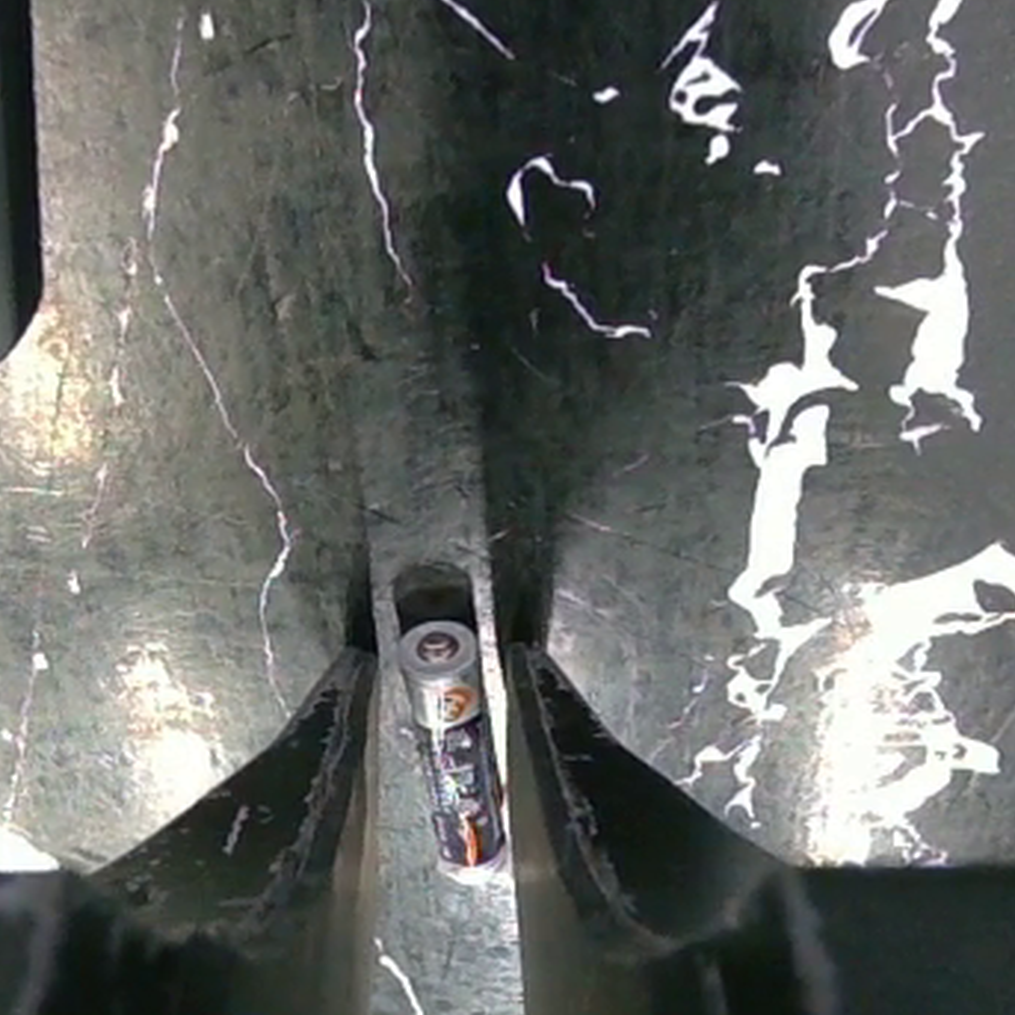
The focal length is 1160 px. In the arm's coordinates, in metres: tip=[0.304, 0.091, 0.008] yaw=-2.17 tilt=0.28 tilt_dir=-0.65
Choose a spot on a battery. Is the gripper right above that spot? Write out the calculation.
Battery: pixel (436, 649)
Spot straight below the gripper: (456, 678)
Offset right in the image: about -0.002 m
Offset up in the image: about 0.007 m
Image right, in the arm's axes = (cos(yaw), sin(yaw)) = (cos(-2.17), sin(-2.17)) = (-0.564, -0.826)
Image up, in the arm's axes = (-sin(yaw), cos(yaw)) = (0.826, -0.564)
Move = offset right * image right + offset up * image up = -0.002 * (-0.564, -0.826) + 0.007 * (0.826, -0.564) = (0.007, -0.002) m
Goal = tip + move = (0.304, 0.091) + (0.007, -0.002) = (0.311, 0.089) m
Length of the move = sqrt(0.007^2 + (-0.002)^2) = 0.007 m
Lined up (within 0.02 m)? 0.007 < 0.02, so yes
